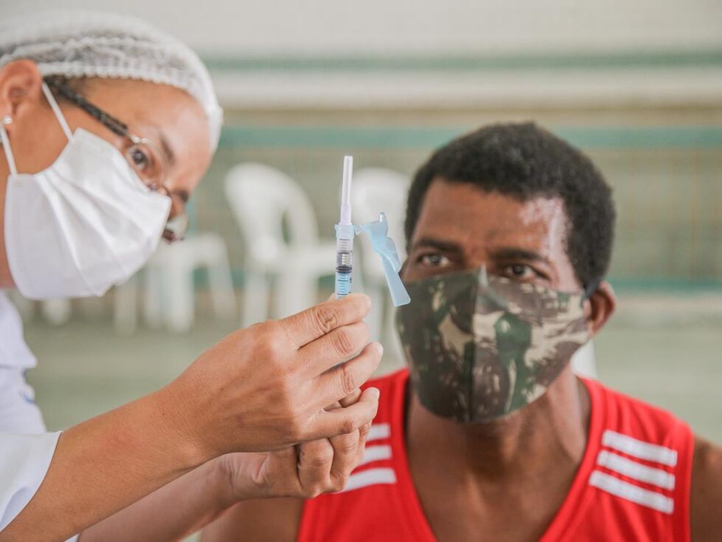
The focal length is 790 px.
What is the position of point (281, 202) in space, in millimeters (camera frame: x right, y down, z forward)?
(-568, -488, 5690)

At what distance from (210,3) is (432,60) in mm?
2108

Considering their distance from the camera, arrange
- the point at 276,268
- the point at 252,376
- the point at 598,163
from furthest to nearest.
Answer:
the point at 598,163 > the point at 276,268 > the point at 252,376

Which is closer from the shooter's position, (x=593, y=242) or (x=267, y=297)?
(x=593, y=242)

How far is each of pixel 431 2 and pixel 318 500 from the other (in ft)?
21.2

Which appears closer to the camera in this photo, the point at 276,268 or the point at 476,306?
the point at 476,306

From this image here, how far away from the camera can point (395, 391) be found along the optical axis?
139cm

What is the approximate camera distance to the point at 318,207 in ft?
22.1

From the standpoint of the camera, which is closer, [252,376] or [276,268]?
[252,376]

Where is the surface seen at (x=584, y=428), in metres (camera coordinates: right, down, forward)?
(0.37, 0.26, 1.30)

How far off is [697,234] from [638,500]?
5785mm

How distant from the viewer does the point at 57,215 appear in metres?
1.34

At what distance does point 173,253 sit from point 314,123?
6.52 ft

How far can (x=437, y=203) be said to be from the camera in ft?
4.38

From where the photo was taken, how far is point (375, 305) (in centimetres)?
517

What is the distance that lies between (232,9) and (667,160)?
4.01 m

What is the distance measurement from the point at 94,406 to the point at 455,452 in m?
2.74

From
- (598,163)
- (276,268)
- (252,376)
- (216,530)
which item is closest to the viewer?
(252,376)

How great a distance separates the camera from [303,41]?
7.06m

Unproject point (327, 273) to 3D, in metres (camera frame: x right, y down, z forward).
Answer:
(-0.24, 0.02, 5.60)

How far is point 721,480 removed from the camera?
1.16 metres

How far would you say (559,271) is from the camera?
1323 mm

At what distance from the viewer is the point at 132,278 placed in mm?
5901
